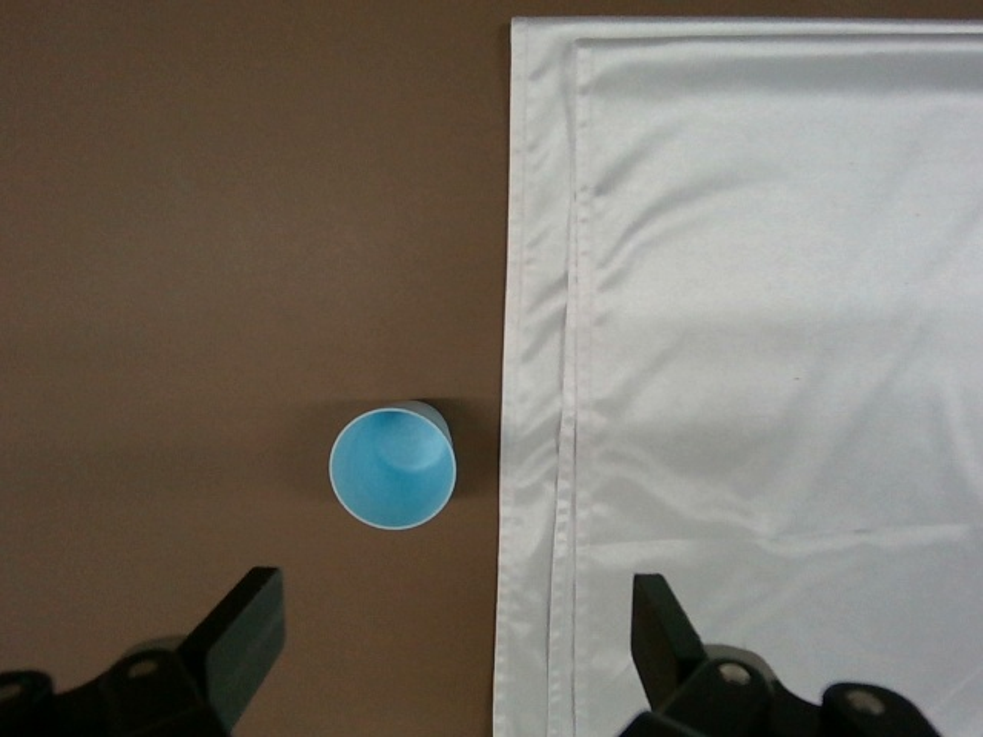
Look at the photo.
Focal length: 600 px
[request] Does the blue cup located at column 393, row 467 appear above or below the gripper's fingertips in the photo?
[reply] above
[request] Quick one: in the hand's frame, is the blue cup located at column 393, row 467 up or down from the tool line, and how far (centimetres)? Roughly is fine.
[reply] 3 down
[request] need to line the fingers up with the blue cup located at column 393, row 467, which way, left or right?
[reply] left
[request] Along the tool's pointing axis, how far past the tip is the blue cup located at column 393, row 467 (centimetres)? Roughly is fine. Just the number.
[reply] 27
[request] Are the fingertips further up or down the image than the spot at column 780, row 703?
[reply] up
